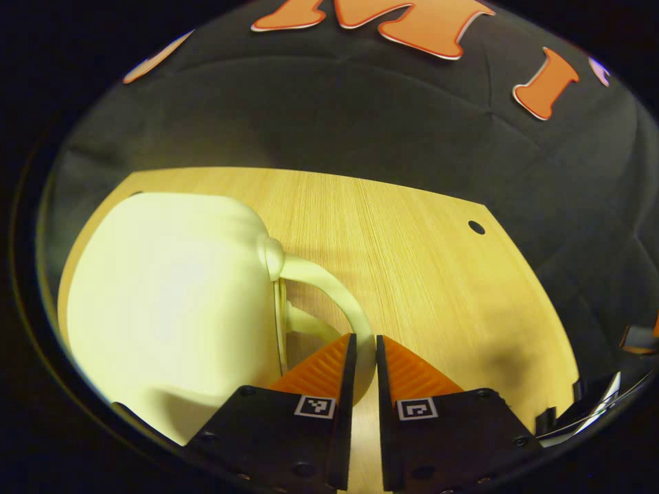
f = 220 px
Would the spot at (x=282, y=168) be more than 100 centimetres from the camera in this shot? Answer: no
From the viewpoint of this shot, is the spot at (x=448, y=188) under 100 centimetres away? Answer: yes
what depth is the spot at (x=445, y=189) at
Reply in plain English. Answer: I'd estimate 51.3 centimetres.
Please tell me the depth of the spot at (x=301, y=156) as seen from the camera. Reply in plain English. Answer: Looks like 43.9 centimetres.
Based on this photo, what's the distance between the spot at (x=301, y=156) and the spot at (x=282, y=168)? Reply in plain English. Answer: They're about 6.2 centimetres apart.
How distant is the spot at (x=448, y=188) from the spot at (x=445, y=189)? Reply in plain English. Answer: It's about 1.1 centimetres.
